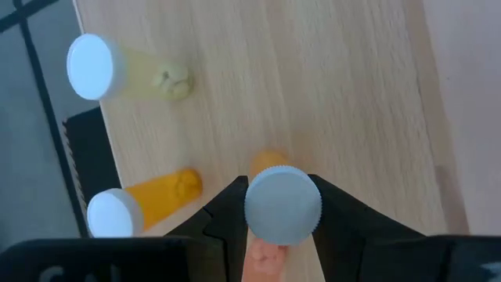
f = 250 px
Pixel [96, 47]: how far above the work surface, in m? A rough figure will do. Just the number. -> 0.06
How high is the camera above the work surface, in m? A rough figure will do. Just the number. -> 0.14
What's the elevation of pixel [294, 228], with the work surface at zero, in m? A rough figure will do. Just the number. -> 0.06
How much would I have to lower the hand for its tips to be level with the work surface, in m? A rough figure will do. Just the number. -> 0.04
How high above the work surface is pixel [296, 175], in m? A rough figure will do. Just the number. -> 0.06
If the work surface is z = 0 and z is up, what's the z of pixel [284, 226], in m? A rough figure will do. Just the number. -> 0.06
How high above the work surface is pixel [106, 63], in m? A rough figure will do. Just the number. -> 0.06
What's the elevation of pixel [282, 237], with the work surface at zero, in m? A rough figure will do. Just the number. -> 0.06
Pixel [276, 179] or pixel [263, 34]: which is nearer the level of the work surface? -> pixel [263, 34]
